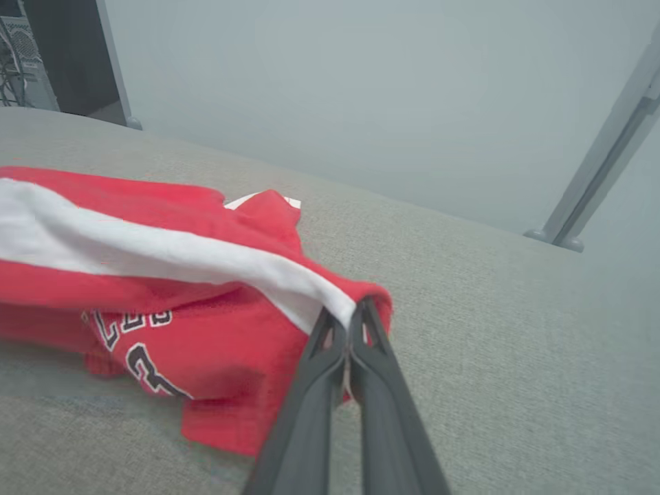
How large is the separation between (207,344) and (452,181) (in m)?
0.61

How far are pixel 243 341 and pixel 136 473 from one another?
0.10m

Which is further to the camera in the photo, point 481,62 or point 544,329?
point 481,62

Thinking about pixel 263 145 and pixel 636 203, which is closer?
pixel 636 203

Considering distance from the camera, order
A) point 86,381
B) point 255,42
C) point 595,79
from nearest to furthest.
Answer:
point 86,381, point 595,79, point 255,42

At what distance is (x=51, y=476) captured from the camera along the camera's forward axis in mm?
149

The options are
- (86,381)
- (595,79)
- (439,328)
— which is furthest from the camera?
(595,79)

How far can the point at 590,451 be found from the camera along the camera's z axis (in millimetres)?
176

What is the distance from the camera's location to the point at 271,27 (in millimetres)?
616

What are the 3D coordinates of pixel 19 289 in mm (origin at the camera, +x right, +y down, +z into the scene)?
(-121, 16, 132)

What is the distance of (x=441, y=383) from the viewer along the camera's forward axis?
19.9 centimetres

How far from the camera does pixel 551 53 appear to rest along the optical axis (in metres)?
0.50

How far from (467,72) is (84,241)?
586mm

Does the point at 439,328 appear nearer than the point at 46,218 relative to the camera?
No

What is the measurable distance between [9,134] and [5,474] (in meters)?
0.48

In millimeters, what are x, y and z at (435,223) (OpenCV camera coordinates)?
(114, -26, 364)

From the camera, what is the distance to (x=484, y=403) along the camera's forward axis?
0.631 feet

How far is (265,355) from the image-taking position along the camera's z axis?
0.376 feet

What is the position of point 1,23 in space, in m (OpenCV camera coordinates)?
(-0.893, -0.608, 0.942)

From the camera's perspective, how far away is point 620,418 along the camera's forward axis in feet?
0.64

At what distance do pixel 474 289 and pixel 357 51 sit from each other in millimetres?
482

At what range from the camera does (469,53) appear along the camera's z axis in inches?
20.97

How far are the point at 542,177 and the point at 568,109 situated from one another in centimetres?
11.0
